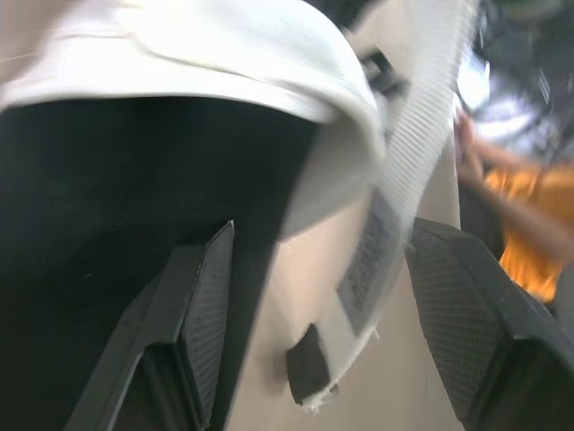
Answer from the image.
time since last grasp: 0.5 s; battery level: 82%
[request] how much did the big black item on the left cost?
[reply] i can't tell its price from a photo.
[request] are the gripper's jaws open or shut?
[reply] they're open, with a clear gap between them.
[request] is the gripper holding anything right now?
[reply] it doesn't look like it's gripping anything, though a pale strip of material runs between its open jaws.
[request] Could you estimate how far the loose webbing strap @ x=413, y=152 is from the camera? Roughly is fine.
[reply] ~9 centimeters.
[request] Could you estimate how far point x=161, y=412 is from the camera? Roughly is fine.
[reply] ~6 centimeters.
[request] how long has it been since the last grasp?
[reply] it's been 0.5 s since the last grasp.
[request] What depth does the camera see point x=470, y=305 at? Roughly is fine.
[reply] ~7 centimeters.
